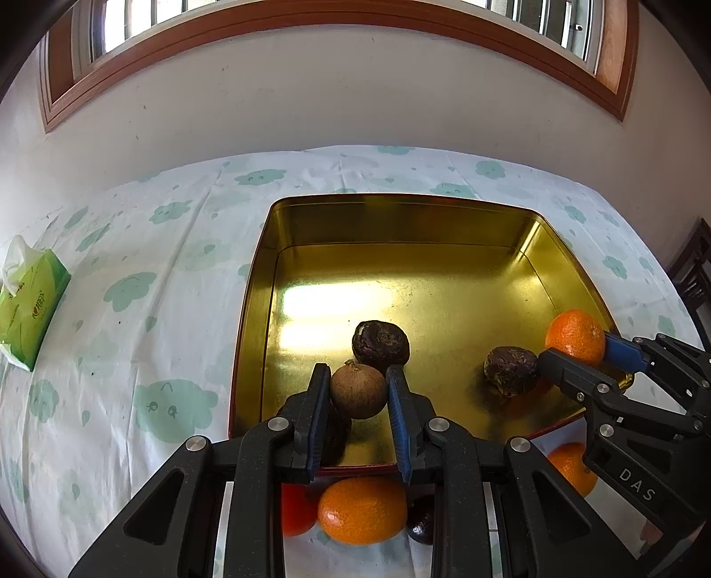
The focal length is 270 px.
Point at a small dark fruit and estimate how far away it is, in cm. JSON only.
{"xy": [420, 520], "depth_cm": 9.3}
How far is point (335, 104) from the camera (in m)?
0.410
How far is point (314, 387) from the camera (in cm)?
9.9
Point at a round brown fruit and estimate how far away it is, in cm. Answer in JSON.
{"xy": [358, 391], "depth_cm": 10.5}
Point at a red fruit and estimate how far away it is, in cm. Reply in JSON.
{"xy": [296, 511], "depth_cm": 9.1}
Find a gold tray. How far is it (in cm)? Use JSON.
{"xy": [400, 214], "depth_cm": 20.9}
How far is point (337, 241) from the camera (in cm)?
22.4
